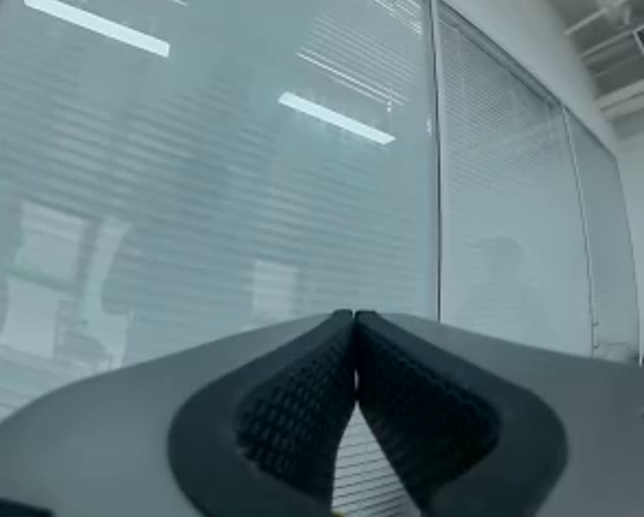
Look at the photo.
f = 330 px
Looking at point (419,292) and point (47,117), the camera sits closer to point (47,117).
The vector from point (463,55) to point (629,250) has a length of 1.834 m.
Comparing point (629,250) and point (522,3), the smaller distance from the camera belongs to point (522,3).
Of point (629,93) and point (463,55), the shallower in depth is point (463,55).
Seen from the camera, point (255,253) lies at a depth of 0.569 m.
